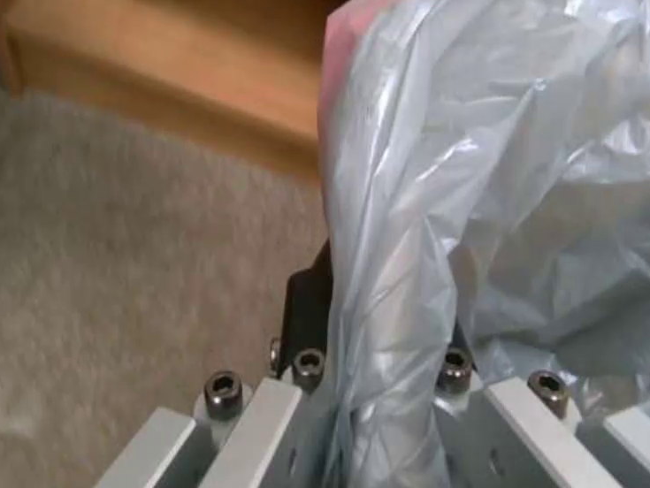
Farther one, the point at column 194, row 298 or the point at column 80, row 372? Reply in plain English.
The point at column 194, row 298 is the more distant one.

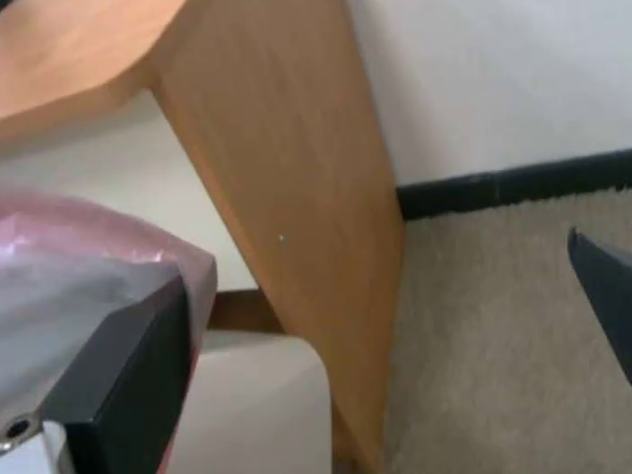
Farther one, the point at column 116, row 46 or the point at column 328, row 24? Reply in plain English.
The point at column 328, row 24 is the more distant one.

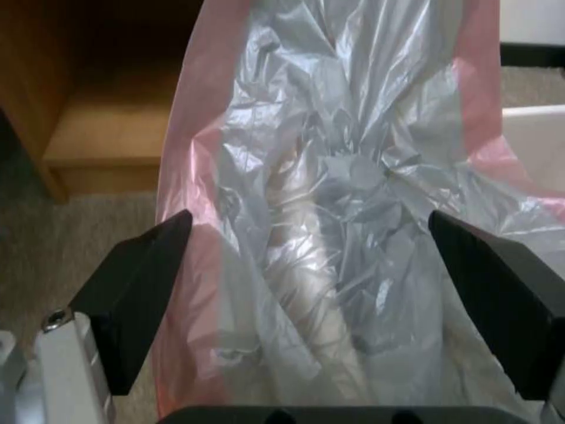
Farther one, the point at column 138, row 298 or the point at column 48, row 133? Reply in plain English.
The point at column 48, row 133 is the more distant one.

